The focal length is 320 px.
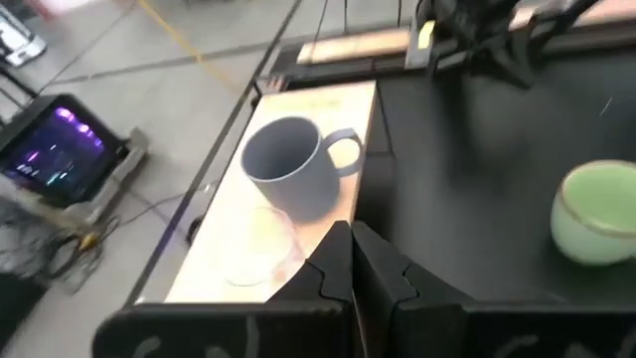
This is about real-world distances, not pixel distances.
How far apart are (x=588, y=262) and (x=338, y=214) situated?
290mm

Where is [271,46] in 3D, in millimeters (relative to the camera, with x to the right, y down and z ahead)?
(-431, -1203, 2832)

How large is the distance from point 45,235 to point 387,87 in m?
2.511

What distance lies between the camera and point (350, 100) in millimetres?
479

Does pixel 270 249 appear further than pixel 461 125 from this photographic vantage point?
No

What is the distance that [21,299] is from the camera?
1808mm

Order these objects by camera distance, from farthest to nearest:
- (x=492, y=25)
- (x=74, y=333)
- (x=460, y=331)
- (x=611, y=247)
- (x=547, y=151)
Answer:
(x=74, y=333)
(x=547, y=151)
(x=492, y=25)
(x=611, y=247)
(x=460, y=331)

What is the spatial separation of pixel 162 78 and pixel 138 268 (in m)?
2.104

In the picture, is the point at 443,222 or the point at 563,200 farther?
the point at 443,222

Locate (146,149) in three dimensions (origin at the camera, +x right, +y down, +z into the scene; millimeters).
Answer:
(-1294, -244, 2378)

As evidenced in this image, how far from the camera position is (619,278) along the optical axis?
1.189 feet

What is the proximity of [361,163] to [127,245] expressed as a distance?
1.925 m

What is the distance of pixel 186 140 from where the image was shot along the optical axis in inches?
91.99

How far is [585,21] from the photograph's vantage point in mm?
604

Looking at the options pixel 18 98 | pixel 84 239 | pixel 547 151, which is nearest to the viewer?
pixel 547 151

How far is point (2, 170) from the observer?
164.1cm

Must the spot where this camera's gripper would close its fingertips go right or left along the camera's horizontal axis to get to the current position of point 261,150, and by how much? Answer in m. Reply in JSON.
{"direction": "left", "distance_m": 0.075}

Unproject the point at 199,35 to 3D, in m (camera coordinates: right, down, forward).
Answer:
(-1.342, -1.627, 3.532)

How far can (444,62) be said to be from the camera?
447 millimetres

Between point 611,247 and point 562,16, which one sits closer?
point 611,247

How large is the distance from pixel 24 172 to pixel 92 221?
465 millimetres

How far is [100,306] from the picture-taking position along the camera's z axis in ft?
5.443

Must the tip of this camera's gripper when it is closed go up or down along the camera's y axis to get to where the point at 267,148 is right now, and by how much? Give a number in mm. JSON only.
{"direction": "up", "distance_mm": 57}

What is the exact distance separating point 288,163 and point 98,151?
7.177ft

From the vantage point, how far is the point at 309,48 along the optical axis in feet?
2.914

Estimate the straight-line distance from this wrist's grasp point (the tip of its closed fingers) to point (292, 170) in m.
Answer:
0.274

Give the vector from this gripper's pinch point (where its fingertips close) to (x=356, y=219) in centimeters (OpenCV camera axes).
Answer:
(4.8, 4.1, 41.4)
